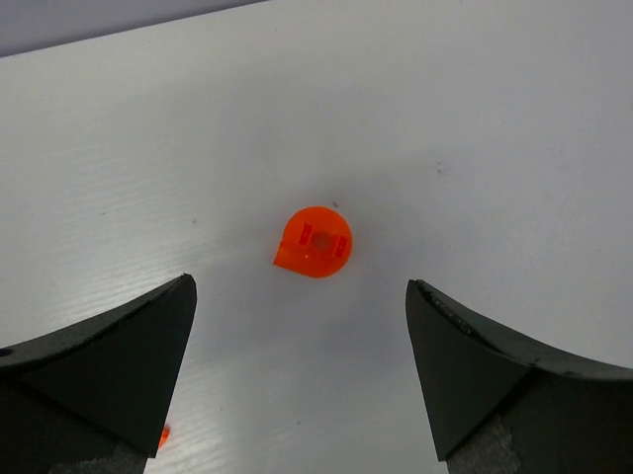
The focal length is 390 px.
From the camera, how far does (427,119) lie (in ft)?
0.913

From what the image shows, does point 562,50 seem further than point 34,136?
Yes

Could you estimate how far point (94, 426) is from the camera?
83 millimetres

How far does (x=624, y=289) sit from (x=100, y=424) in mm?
366

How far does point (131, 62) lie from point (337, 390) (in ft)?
0.826

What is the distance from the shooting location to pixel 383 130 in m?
0.272

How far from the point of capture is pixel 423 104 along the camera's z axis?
10.96 inches

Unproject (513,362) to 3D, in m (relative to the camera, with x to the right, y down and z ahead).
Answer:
(0.037, 0.023, 0.072)

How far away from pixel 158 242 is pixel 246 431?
0.437 feet

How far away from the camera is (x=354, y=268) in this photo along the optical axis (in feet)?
0.868

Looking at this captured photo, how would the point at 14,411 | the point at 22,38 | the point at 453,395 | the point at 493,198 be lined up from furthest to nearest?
the point at 493,198 → the point at 22,38 → the point at 453,395 → the point at 14,411

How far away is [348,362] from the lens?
0.261 m

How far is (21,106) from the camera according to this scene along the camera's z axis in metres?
0.231

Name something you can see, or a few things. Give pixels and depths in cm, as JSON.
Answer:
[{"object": "round orange plastic lego", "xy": [316, 242], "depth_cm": 25.0}]

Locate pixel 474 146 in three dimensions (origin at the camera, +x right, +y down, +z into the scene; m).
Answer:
(0.117, -0.069, 0.284)

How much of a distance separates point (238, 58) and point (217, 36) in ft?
0.067

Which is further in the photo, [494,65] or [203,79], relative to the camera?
[494,65]

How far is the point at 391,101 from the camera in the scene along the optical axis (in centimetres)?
27.4
